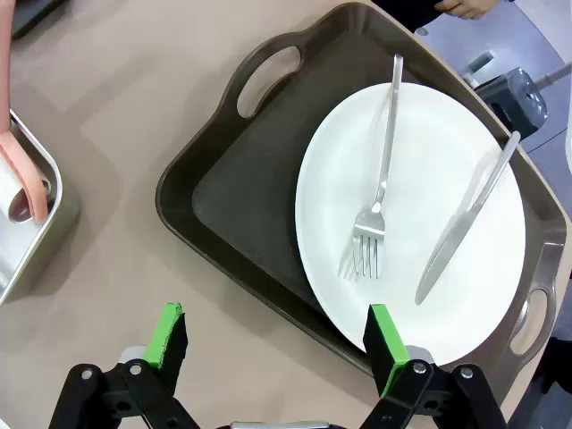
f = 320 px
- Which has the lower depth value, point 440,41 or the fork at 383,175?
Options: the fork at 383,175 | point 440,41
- the fork at 383,175
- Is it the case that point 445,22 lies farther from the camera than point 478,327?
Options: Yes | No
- Yes
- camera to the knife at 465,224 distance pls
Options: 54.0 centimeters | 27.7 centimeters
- 27.7 centimeters
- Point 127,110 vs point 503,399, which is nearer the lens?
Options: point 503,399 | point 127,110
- point 127,110
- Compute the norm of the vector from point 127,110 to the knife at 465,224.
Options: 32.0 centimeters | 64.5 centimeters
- 32.0 centimeters
